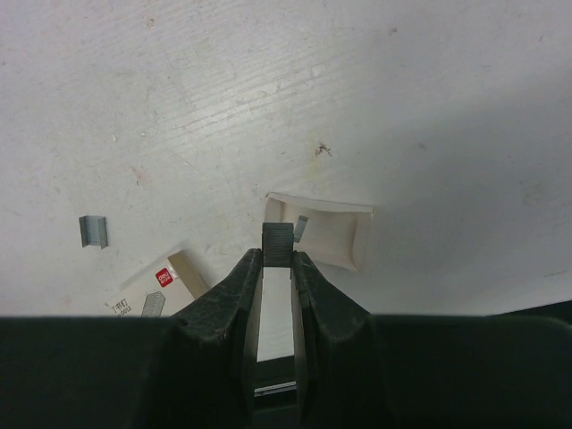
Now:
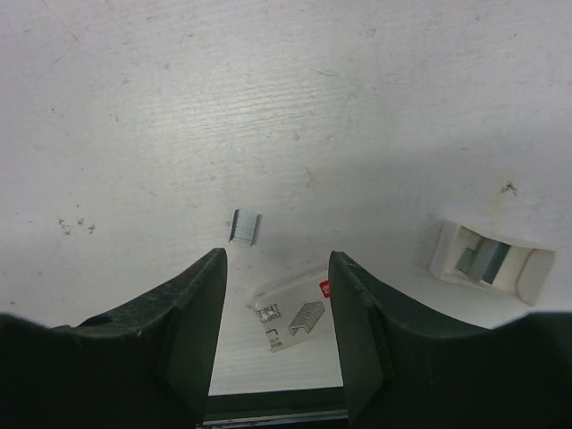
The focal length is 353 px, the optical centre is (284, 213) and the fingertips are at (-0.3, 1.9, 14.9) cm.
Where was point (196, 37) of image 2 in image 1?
[8, 64]
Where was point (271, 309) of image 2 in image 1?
[122, 304]
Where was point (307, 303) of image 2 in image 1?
[148, 294]
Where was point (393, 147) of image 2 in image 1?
[201, 131]
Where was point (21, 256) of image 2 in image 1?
out of view
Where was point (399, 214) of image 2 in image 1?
[225, 195]
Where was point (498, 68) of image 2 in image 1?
[277, 29]
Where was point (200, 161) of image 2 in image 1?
[44, 177]
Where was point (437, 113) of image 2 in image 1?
[232, 88]
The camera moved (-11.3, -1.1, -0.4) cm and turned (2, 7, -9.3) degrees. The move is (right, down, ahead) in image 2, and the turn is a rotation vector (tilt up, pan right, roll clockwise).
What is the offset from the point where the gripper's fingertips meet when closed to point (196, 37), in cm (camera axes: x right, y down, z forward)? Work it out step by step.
In image 1: (8, 64)
Lens distortion: small
With the camera's turn undone = (8, 64) rotated by (-2, -7, 9.3) degrees = (-32, 13)
Parallax in x = -32 - 196 = -228 px
Pixels from centre = -32 - 284 = -316 px
Depth = (focal length * move right - pixels from centre * move ahead) / parallax = (353 * (-11.3) - (-316) * (-0.4)) / (-228) = (-3988.9 - 126.4) / (-228) = -4115.3 / (-228) = 18.0 cm
Right of the camera = (x - centre x) * depth / focal length = (196 - 284) * 18.0 / 353 = -4.5 cm
Down from the camera = (y - centre y) * depth / focal length = (37 - 213) * 18.0 / 353 = -9.0 cm
Offset = (right, down, depth) - fingertips = (-4.5, -9.0, 18.0) - (-0.3, 1.9, 14.9) = (-4.2, -10.9, 3.1) cm
If I closed now, would that point be between the fingertips? no
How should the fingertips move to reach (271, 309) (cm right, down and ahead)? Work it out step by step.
In image 1: (122, 304)
Lens distortion: small
With the camera's turn undone = (122, 304) rotated by (-2, -7, 9.3) degrees = (50, 291)
Parallax in x = 50 - 271 = -221 px
Pixels from centre = 50 - 284 = -234 px
Depth = (focal length * move right - pixels from centre * move ahead) / parallax = (353 * (-11.3) - (-234) * (-0.4)) / (-221) = (-3988.9 - 93.6) / (-221) = -4082.5 / (-221) = 18.5 cm
Right of the camera = (x - centre x) * depth / focal length = (271 - 284) * 18.5 / 353 = -0.7 cm
Down from the camera = (y - centre y) * depth / focal length = (309 - 213) * 18.5 / 353 = 5.0 cm
Offset = (right, down, depth) - fingertips = (-0.7, 5.0, 18.5) - (-0.3, 1.9, 14.9) = (-0.4, 3.1, 3.6) cm
If I closed now, would that point be between the fingertips? no
